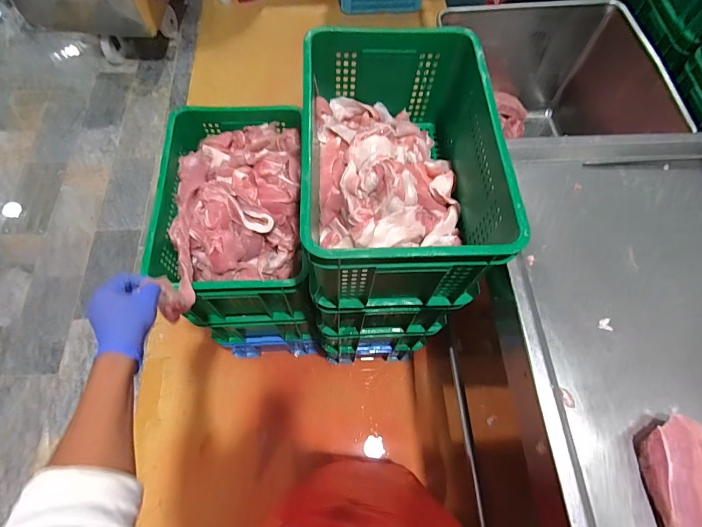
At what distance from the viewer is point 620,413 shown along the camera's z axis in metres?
0.631

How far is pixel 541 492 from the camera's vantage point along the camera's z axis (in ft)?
1.992

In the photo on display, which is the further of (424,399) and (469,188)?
(424,399)

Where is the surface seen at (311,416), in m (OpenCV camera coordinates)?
(-0.143, 0.555, 1.345)

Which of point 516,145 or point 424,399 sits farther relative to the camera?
point 424,399

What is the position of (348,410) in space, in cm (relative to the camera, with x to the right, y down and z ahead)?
(-0.9, 53.9, 136.0)

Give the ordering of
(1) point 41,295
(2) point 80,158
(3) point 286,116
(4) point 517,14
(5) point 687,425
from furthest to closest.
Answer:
1. (2) point 80,158
2. (1) point 41,295
3. (4) point 517,14
4. (3) point 286,116
5. (5) point 687,425

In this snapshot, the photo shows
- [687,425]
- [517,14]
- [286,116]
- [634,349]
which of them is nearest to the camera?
[687,425]

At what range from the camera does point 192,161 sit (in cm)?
96.4

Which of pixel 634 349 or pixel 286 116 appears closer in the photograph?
pixel 634 349

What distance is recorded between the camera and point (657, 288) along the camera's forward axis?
0.720 meters

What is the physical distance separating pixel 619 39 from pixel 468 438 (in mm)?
1442

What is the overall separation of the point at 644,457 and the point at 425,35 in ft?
2.770

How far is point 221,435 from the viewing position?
4.273ft

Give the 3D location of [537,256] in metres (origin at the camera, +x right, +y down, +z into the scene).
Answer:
(0.369, -0.013, 0.735)

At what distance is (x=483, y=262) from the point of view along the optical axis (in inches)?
23.14

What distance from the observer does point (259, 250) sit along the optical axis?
856mm

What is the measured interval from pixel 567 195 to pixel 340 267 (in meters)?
0.548

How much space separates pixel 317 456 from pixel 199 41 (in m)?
2.146

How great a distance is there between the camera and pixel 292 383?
1.396m

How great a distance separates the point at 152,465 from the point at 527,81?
6.956 feet

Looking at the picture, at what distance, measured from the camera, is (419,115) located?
3.061 ft

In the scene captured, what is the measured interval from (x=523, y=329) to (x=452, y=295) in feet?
0.486
